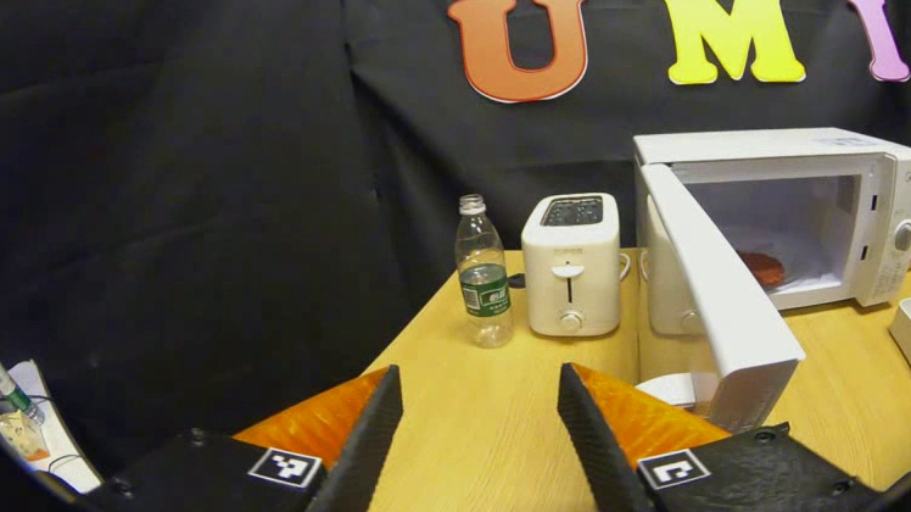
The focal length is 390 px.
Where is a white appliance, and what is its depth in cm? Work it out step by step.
Pixel: (574, 222)
Edges: (525, 267), (620, 263)
Apparent size = √((620 - 525)² + (267 - 263)²) = 95 px
Actual size ≈ 11.2 cm
Depth = focal length · actual size / apparent size = 390 · 11.2 / 95 = 46.0 cm
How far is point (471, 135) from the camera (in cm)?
82.8
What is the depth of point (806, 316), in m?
0.36
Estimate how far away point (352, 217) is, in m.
0.80
